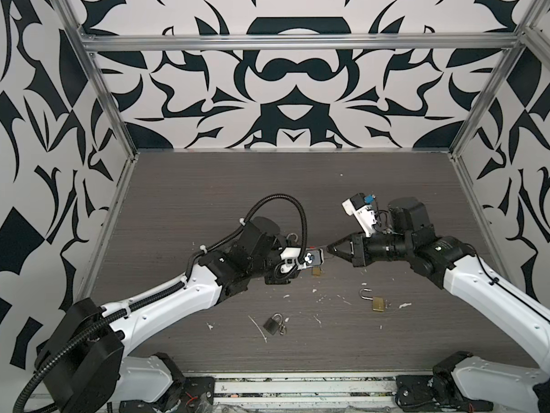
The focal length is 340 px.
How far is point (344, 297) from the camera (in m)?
0.903
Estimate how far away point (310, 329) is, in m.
0.856
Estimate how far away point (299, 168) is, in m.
1.254
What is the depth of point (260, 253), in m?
0.642
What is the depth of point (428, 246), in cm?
60.1
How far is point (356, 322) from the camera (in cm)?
86.4
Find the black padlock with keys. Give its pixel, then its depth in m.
(275, 325), 0.850 m
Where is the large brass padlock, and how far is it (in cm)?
(378, 303), 88.2 cm
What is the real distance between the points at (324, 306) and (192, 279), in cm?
45.8
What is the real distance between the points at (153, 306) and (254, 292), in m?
0.454
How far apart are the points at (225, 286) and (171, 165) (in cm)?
79.5
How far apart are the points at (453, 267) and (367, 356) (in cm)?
38.3
